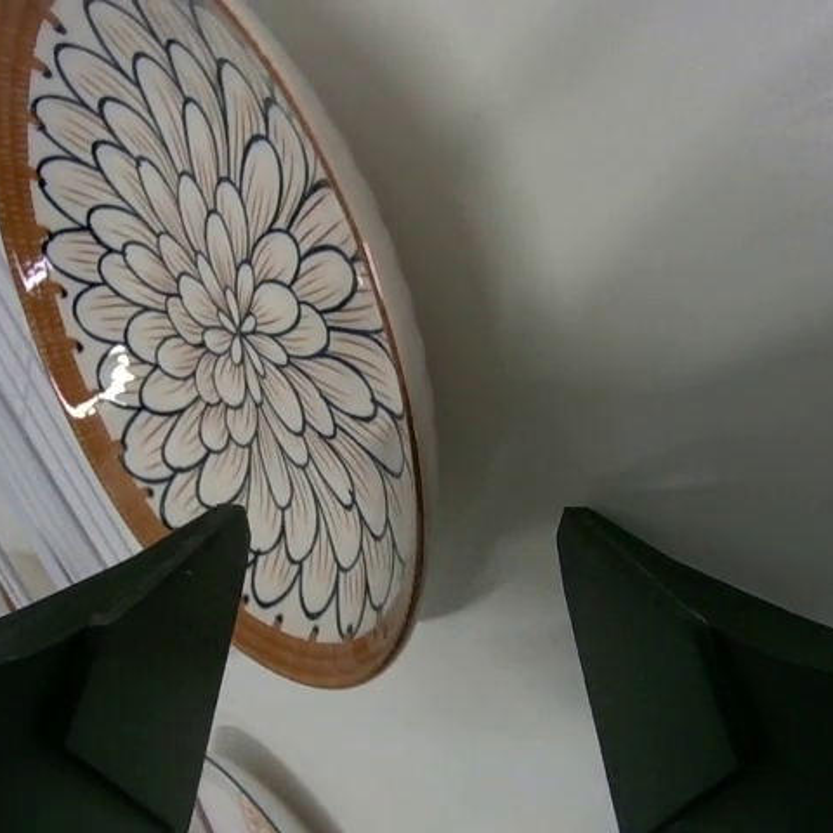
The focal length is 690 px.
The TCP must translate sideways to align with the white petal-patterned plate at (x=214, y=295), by 58 mm left.
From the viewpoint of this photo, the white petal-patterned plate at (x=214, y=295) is 213 mm away.
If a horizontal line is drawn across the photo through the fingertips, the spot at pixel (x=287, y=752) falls below it.
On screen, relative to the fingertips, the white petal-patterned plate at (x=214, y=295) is higher.
